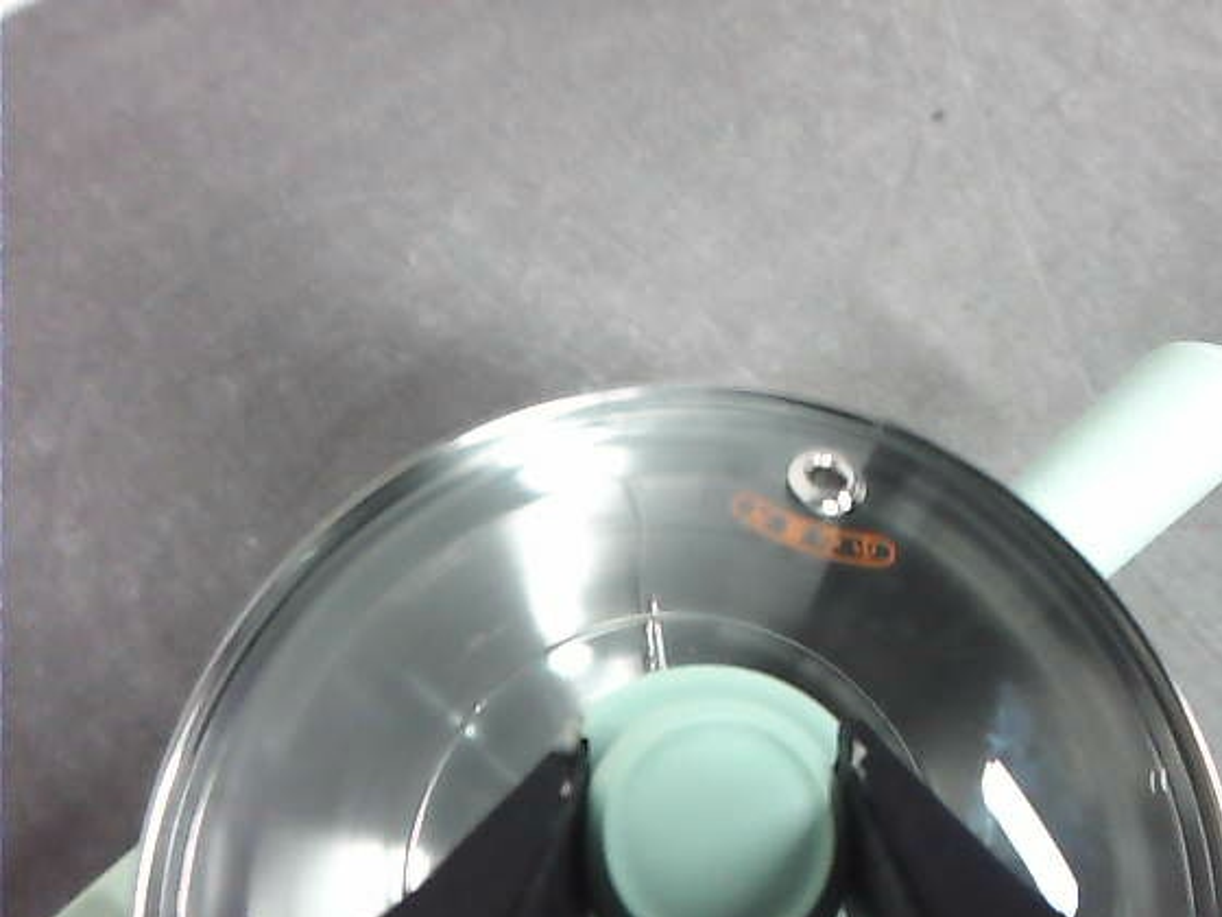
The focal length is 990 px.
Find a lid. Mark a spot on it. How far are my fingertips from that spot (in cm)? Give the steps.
Where the fingertips would meet: pixel (722, 763), depth ≈ 12.3 cm
Lid: pixel (594, 544), depth ≈ 17.8 cm
Ahead = object depth - fingertip depth = 17.8 - 12.3 = 5.5 cm
Right of the fingertips ≈ -2.3 cm
Down from the fingertips ≈ -2.6 cm
Straight-line distance = √(ahead² + right² + down²) = √(5.5² + (-2.3)² + (-2.6)²) = 6.5 cm
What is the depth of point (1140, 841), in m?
0.158
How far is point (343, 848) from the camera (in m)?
0.160
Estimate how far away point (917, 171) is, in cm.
38.5
